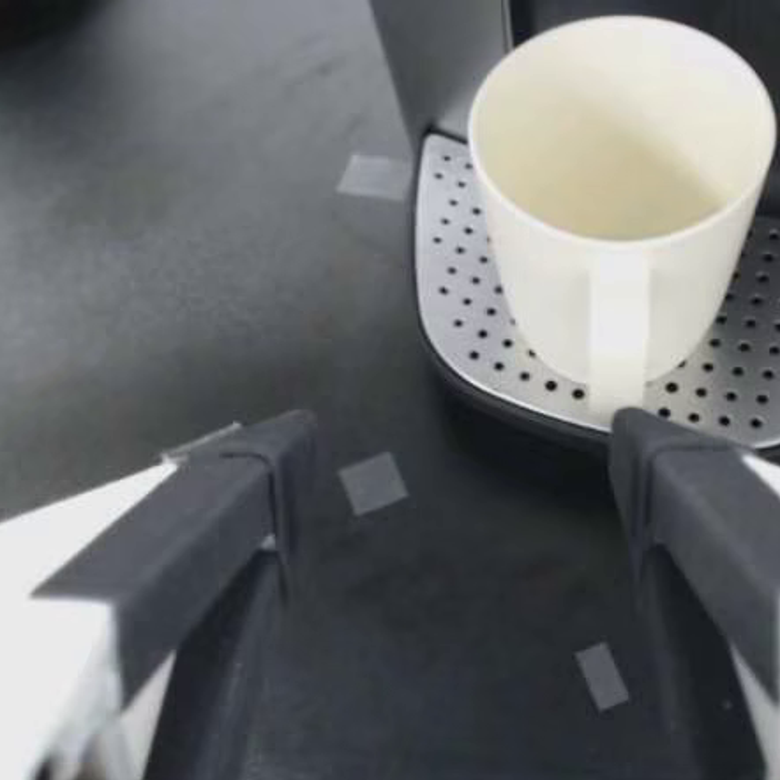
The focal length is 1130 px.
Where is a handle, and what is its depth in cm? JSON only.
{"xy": [618, 277], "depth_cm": 28.3}
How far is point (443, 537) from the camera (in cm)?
36.9
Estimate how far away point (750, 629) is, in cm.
7.3
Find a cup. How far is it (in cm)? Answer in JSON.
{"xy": [623, 133], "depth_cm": 33.9}
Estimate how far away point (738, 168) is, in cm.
31.0
